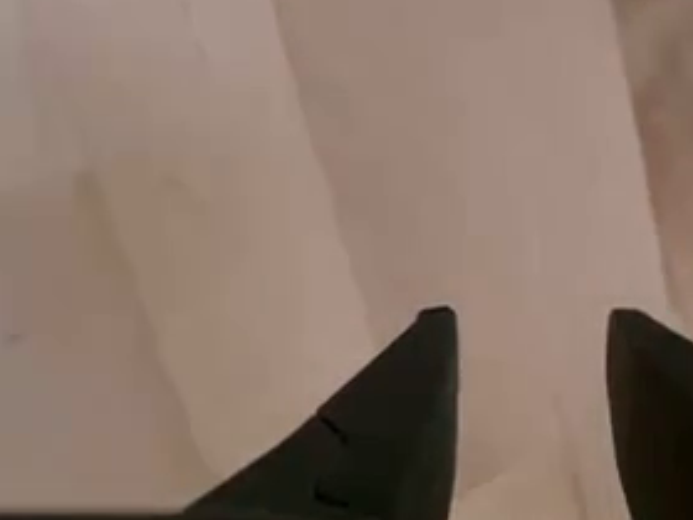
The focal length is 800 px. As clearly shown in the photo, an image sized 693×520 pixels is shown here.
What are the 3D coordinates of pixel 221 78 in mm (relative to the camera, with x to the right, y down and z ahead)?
(-27, -41, 183)

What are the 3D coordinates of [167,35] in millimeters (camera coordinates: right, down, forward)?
(-38, -48, 177)

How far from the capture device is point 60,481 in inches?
7.60

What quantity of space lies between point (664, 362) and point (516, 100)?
13.4 centimetres

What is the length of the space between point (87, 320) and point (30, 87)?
52 millimetres

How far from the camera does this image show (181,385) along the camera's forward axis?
0.649 ft

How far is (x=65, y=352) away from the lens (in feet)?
0.623

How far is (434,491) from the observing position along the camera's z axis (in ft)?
0.229

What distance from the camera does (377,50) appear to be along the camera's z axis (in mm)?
191

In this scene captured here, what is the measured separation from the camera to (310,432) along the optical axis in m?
0.070

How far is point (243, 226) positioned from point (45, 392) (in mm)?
56

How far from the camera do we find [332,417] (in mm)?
73

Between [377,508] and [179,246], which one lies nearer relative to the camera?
[377,508]

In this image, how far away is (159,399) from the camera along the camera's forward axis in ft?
0.647

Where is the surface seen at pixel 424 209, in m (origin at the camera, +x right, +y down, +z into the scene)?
(0.021, -0.013, 0.207)

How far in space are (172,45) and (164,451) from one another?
0.094 metres

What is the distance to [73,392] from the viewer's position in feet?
0.628

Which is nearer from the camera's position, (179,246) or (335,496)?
(335,496)

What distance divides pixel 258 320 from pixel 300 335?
11mm
